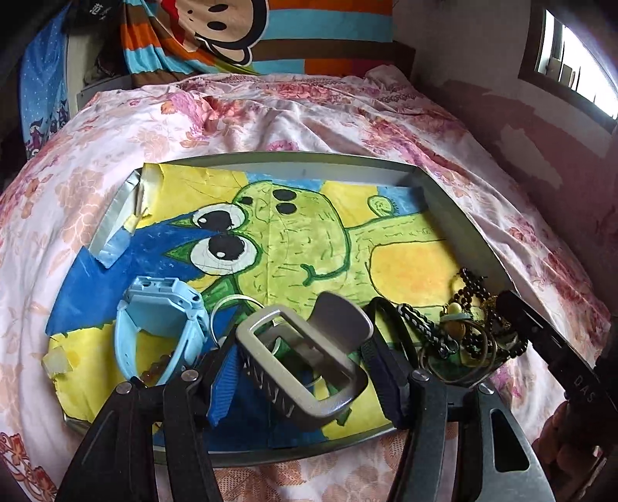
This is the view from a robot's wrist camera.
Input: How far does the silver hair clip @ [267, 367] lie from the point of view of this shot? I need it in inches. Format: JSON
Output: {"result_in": 3.4}
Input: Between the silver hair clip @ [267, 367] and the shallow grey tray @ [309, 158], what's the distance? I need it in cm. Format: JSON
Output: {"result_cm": 22.6}
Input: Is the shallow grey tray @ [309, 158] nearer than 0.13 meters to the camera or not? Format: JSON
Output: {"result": false}
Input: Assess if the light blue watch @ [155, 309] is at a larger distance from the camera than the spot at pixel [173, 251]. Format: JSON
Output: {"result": false}
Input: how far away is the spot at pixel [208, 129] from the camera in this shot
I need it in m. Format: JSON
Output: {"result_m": 0.407}
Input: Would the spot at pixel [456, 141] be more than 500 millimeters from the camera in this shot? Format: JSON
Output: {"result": true}
